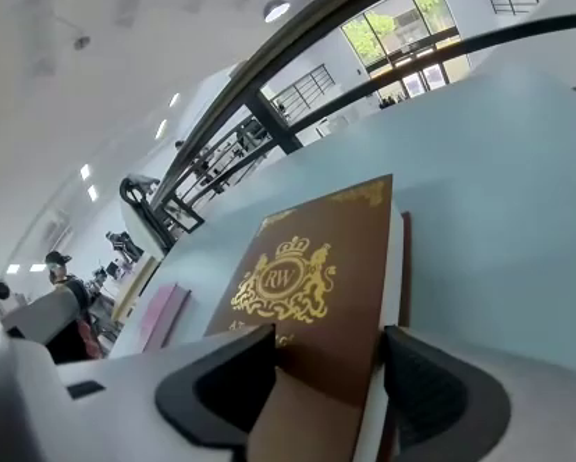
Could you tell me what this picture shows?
A gripper's two black-tipped fingers are around a brown book with a gold crest on a pale blue surface, in a large bright room with a dark railing, windows and a person off to the left.
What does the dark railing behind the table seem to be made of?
It looks like it is made of dark-painted metal.
How far off is the surface at [361, 330] from whoever took this picture (inches)?
I'd estimate 4 inches.
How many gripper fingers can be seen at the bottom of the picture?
Two gripper fingers are visible.
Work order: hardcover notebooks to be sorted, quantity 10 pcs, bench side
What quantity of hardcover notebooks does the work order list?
10 pcs
